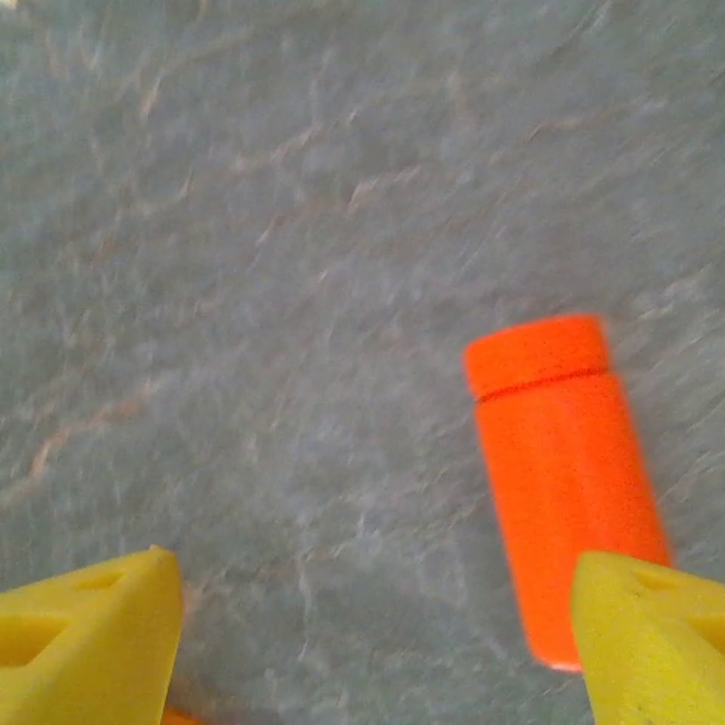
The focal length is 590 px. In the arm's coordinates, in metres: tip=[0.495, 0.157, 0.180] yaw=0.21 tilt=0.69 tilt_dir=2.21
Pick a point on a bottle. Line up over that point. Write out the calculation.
Bottle: pixel (567, 482)
Going straight down, the gripper lands at: (489, 511)
Gap right in the picture ≈ 0.027 m
Gap up in the picture ≈ 0.011 m
Picture right, in the arm's axes = (cos(yaw), sin(yaw)) = (cos(0.21), sin(0.21)) = (0.978, 0.208)
Picture up, in the arm's axes = (-sin(yaw), cos(yaw)) = (-0.208, 0.978)
Move = gap right × picture right + gap up × picture up = 0.027 × (0.978, 0.208) + 0.011 × (-0.208, 0.978) = (0.024, 0.016) m
Target = tip + move = (0.495, 0.157) + (0.024, 0.016) = (0.519, 0.173) m
Length of the move = √(0.024² + 0.016²) = 0.029 m
Lined up to begin with (within 0.02 m)? 0.029 ≥ 0.02, so no
